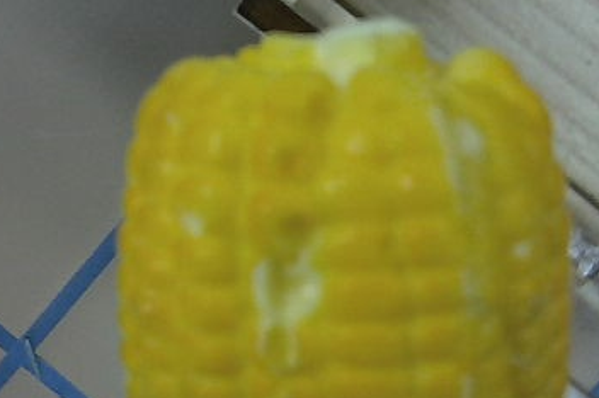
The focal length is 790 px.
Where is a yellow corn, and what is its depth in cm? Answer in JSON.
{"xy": [344, 274], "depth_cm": 8.6}
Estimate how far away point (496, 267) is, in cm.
9.0
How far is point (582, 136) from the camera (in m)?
0.27
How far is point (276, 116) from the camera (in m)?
0.09
